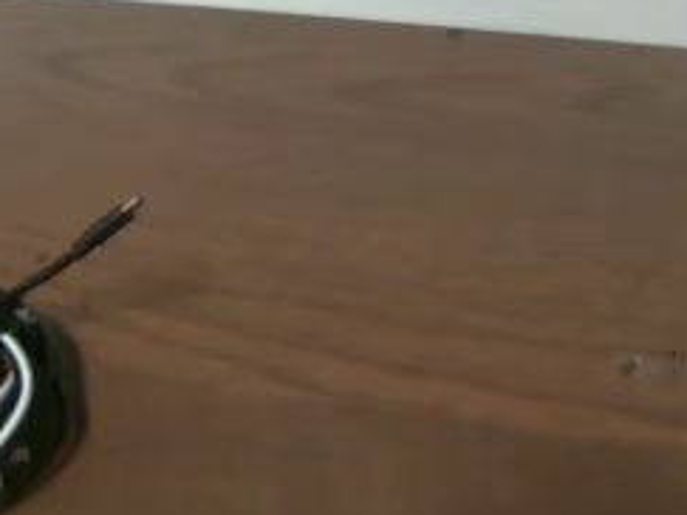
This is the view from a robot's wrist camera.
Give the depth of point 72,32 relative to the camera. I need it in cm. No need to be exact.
~60 cm
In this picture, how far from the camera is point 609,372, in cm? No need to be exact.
~34 cm
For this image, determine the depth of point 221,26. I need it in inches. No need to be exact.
~24 in
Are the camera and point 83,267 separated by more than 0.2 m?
yes
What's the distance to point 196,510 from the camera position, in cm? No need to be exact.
~30 cm
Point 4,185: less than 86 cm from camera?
yes
